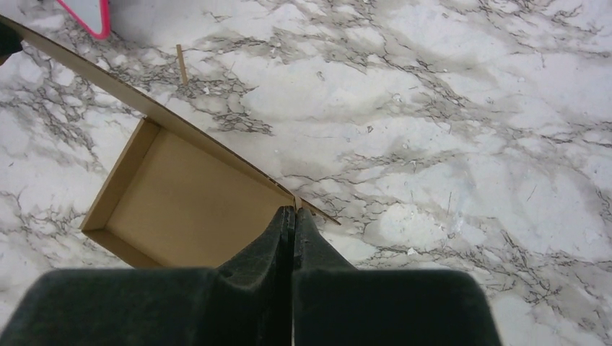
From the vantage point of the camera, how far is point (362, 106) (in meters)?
0.34

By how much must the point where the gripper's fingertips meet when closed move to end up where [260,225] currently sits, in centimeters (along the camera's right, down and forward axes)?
(-4.4, 3.4, 17.6)

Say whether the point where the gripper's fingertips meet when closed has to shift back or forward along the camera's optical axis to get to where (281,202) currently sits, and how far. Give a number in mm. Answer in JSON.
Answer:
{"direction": "forward", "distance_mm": 176}

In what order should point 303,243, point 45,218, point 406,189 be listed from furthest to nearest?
point 45,218
point 406,189
point 303,243

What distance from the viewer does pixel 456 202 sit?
0.32m

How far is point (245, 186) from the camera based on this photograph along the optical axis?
12.91 inches

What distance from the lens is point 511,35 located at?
0.33 m

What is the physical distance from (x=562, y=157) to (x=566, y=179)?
0.076 feet

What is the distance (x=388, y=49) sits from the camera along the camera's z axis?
1.120 ft

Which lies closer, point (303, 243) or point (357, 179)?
point (303, 243)

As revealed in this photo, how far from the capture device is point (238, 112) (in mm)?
345

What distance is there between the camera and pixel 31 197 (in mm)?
350

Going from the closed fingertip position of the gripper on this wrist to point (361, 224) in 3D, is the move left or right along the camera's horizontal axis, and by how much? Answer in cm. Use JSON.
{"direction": "right", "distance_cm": 6.0}

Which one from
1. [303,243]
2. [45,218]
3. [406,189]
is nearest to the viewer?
[303,243]

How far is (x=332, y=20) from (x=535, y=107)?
23.6cm

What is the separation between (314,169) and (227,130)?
0.343ft

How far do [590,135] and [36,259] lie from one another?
0.61 meters

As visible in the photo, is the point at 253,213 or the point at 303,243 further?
the point at 253,213

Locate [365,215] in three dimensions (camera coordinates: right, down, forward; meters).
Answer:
(0.060, 0.042, 0.325)

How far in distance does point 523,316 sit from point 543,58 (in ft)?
0.88

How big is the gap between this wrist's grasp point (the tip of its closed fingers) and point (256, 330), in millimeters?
94

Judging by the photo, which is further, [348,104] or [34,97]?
[34,97]

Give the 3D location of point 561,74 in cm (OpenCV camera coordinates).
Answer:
(26.7, -10.6, 32.7)

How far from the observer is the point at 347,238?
324mm

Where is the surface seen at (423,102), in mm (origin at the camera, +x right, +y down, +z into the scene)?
(123, -77, 333)

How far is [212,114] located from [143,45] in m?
0.12

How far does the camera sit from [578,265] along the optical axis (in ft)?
1.01
